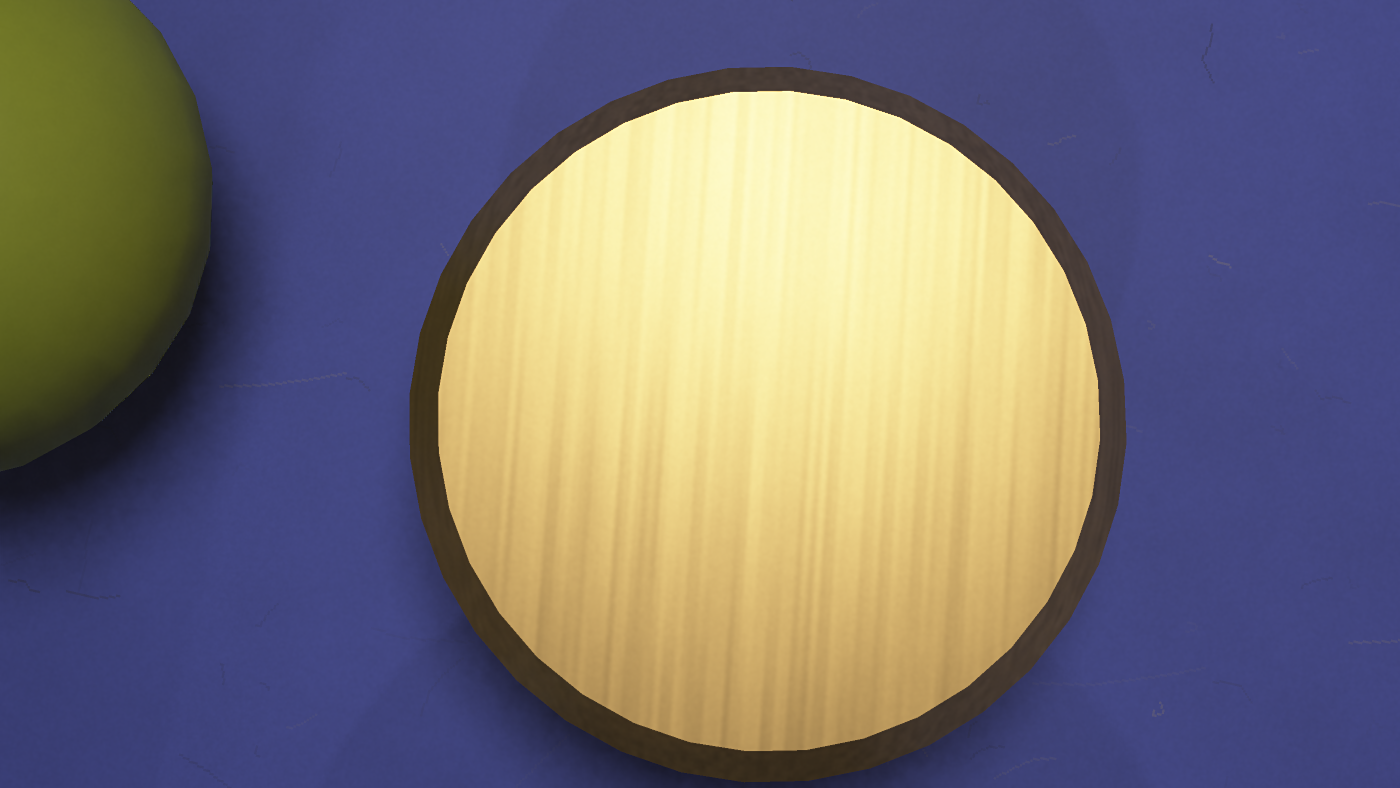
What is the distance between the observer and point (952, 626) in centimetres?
20.7

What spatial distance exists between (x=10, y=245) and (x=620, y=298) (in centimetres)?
6.7

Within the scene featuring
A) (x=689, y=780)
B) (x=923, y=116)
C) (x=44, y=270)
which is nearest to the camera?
(x=44, y=270)

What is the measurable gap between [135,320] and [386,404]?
46 mm

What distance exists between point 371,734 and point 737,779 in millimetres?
58

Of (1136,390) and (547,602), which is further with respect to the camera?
(1136,390)

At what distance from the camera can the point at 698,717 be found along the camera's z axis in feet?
0.677

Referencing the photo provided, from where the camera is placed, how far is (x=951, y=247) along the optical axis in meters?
0.211

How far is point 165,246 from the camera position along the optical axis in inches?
8.12

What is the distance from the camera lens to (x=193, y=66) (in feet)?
0.816

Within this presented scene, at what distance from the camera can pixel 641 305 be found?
0.210m

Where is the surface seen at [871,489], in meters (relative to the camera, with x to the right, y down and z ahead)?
(0.020, 0.011, 0.209)

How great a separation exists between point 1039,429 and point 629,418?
0.048 metres

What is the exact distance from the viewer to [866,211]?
21.1 centimetres

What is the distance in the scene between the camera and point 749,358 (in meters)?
0.210

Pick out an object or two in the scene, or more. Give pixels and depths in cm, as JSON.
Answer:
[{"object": "can", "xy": [767, 424], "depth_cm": 20.9}]

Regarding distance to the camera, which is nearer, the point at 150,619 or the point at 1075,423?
the point at 1075,423

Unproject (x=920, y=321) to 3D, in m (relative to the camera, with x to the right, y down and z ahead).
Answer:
(0.026, -0.008, 0.210)
